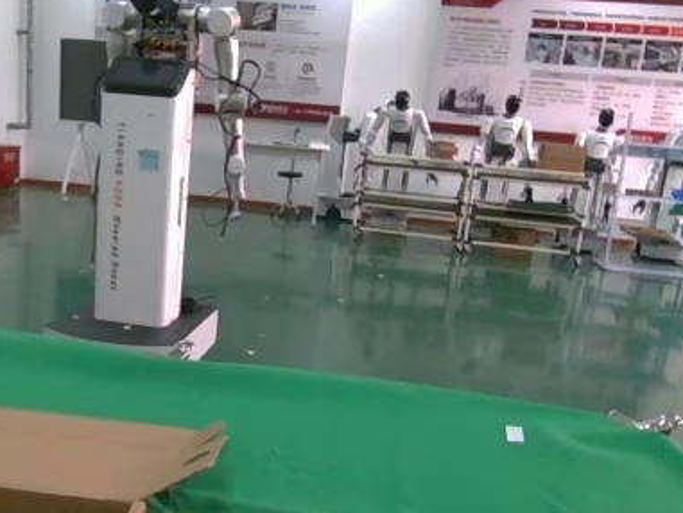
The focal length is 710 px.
Query: Going by depth from the camera, is the spot at (192, 56) the nearer one relative to the spot at (92, 42)?
1) Yes 2) No
Result: 1) Yes
Query: From the camera, how far is the spot at (563, 361)?
1) 659 centimeters 2) 358 centimeters
Result: 2) 358 centimeters
Query: What's the z-distance of the spot at (667, 361) from the camera?
1) 173 centimeters 2) 37 centimeters 3) 374 centimeters 4) 80 centimeters
Result: 3) 374 centimeters
Query: From this vantage point, how far off is the spot at (474, 264)?
1) 895 centimeters 2) 562 centimeters
Result: 2) 562 centimeters
Query: Would the spot at (648, 173) be more than 310 centimeters from the camera in this shot?
1) No 2) Yes
Result: 2) Yes
Query: If I'm looking through this camera, how far away is the spot at (506, 8)?
1) 648 centimeters 2) 427 centimeters
Result: 1) 648 centimeters
